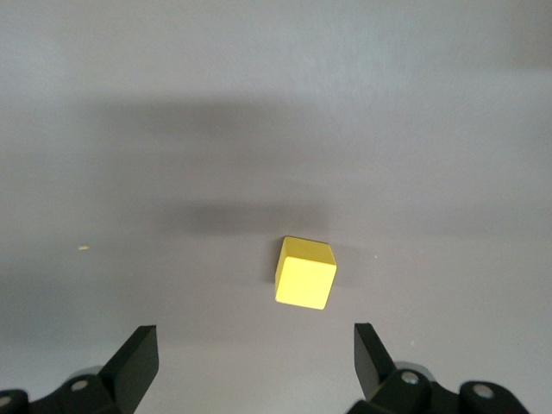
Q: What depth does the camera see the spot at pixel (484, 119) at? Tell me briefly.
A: Maybe 31.2 centimeters.
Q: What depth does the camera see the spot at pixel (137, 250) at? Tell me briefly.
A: Maybe 35.9 centimeters.
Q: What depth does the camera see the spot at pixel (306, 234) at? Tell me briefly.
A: Maybe 35.3 centimeters.
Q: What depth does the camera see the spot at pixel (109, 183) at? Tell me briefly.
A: Maybe 33.3 centimeters.
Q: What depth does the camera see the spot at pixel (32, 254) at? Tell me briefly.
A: Maybe 36.0 centimeters.
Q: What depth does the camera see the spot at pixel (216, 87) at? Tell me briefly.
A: Maybe 30.3 centimeters.
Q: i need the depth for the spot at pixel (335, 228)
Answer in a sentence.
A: That's 35.1 centimeters.
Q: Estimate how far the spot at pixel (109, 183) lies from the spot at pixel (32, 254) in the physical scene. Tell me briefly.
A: 12.7 centimeters or so.
